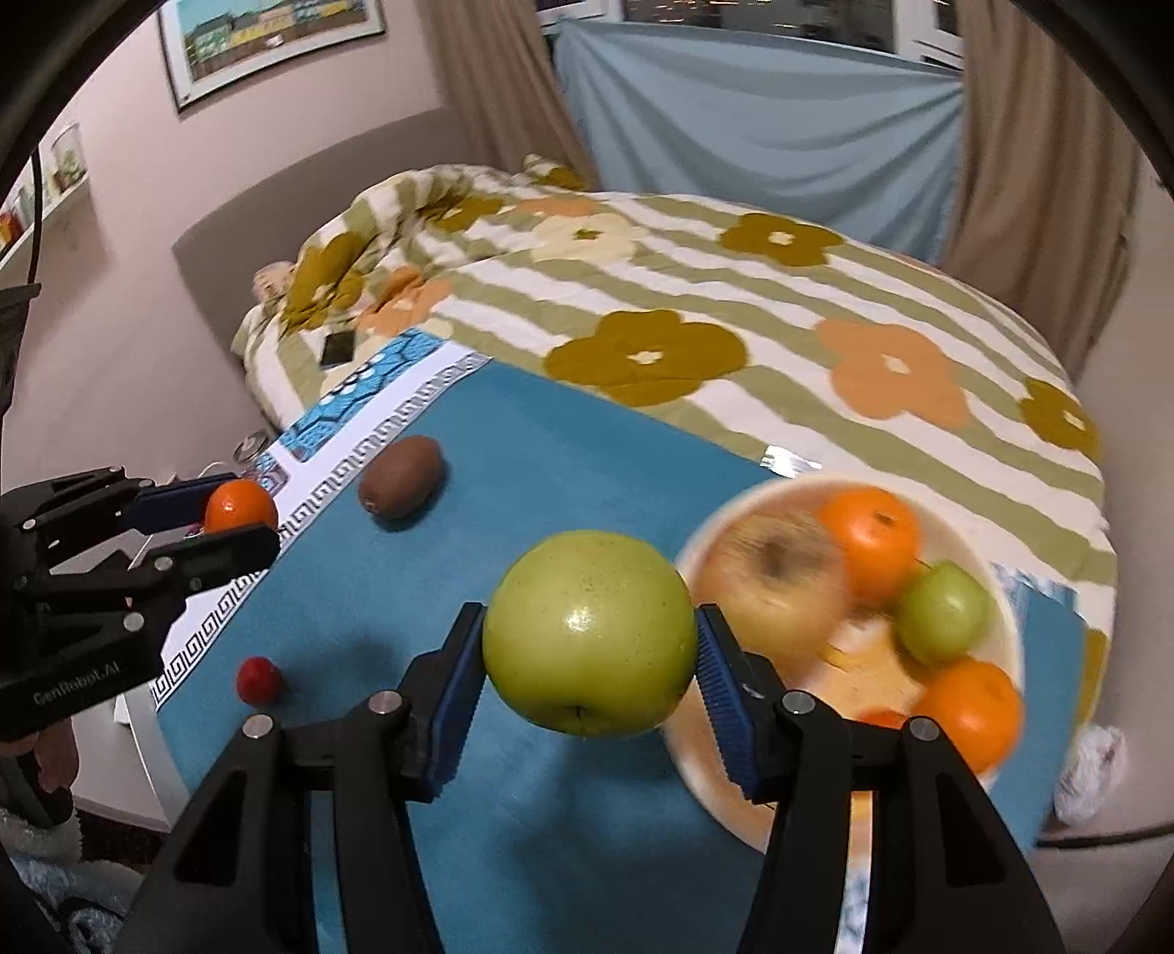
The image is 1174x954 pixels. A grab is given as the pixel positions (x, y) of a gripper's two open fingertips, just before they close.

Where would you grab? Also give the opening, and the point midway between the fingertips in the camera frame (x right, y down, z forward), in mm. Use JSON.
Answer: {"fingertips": [[255, 729], [275, 642]], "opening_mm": 61, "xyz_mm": [-205, 116, 214]}

